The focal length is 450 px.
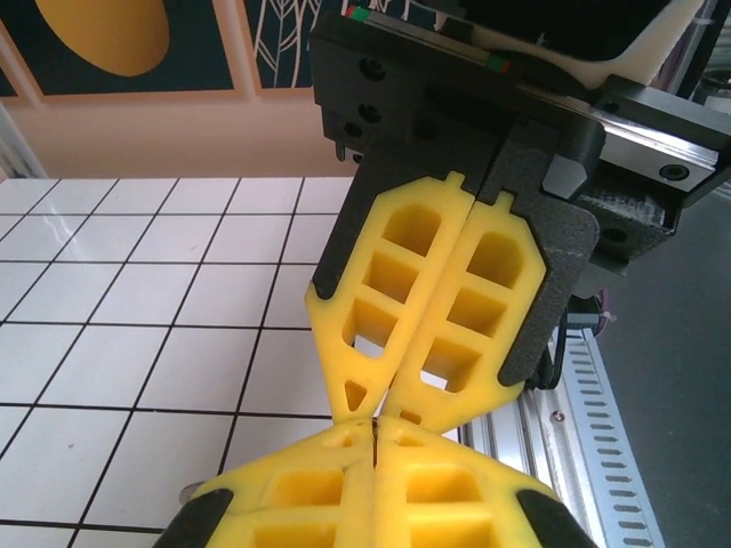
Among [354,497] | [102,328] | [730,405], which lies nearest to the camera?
[354,497]

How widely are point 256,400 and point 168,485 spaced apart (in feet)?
0.321

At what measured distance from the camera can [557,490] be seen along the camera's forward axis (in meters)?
0.349

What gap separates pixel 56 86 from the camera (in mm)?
686

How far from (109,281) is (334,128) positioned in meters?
0.509

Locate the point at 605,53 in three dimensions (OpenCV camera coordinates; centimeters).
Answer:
(4.5, -4.1, 8.2)

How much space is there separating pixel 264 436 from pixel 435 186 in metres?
0.349

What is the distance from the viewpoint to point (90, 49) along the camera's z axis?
644mm

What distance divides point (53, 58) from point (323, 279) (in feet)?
2.567

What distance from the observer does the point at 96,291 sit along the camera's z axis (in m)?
0.533

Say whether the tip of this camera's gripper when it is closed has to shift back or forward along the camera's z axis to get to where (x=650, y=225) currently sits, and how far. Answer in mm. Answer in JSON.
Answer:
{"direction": "forward", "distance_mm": 21}

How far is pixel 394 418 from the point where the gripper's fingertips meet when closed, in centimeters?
1.0

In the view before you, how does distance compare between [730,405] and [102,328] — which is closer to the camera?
[730,405]

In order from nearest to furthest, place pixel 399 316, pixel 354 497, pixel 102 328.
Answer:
pixel 354 497 → pixel 399 316 → pixel 102 328

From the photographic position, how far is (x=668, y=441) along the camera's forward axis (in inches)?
14.59

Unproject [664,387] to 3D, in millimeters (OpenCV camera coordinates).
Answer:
(272, 101, 405)

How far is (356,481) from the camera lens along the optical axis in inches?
2.63

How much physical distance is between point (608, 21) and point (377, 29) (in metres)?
0.050

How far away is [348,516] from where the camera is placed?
0.192 ft

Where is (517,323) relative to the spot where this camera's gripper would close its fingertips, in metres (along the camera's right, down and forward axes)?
(0.031, -0.024, 0.002)

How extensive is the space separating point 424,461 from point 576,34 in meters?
0.080

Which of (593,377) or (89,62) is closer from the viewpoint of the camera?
(593,377)

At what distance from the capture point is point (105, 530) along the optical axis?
34.5cm

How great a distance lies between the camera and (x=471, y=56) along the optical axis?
10.4cm

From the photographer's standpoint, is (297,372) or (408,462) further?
(297,372)

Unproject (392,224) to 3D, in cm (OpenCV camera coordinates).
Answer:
(0.7, -1.2, 10.2)

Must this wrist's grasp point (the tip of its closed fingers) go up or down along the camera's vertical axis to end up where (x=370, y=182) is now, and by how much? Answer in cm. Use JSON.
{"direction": "up", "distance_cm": 5.5}
